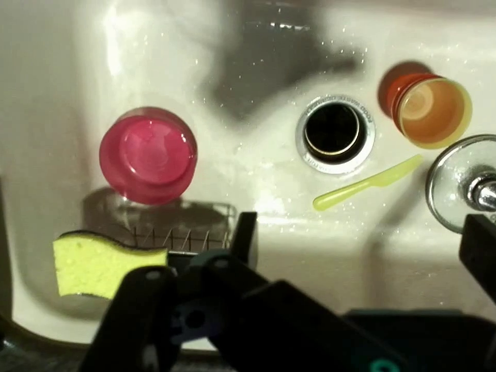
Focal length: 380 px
Would you mind estimating how wide the pink bowl near (152, 154) is? Tell me briefly.
Answer:
Somewhere near 122 millimeters.
between the yellow sponge near (101, 263) and the yellow knife near (368, 183) which is further from camera
Answer in a sentence.
Answer:
I'd go with the yellow knife.
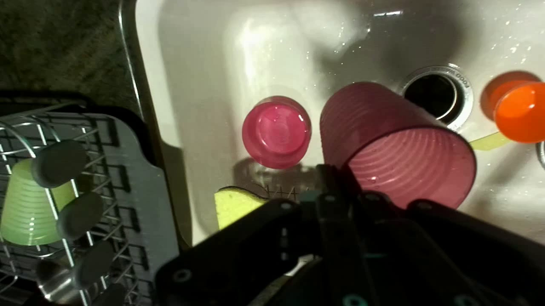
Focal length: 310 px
Would you mind estimating how wide the round pink dish near (279, 132) is? Tell me briefly.
Answer:
Somewhere near 122 millimeters.
between the round pink dish near (279, 132) and the dark pink ribbed cup near (366, 115) which is further from camera
Answer in a sentence.
Answer:
I'd go with the round pink dish.
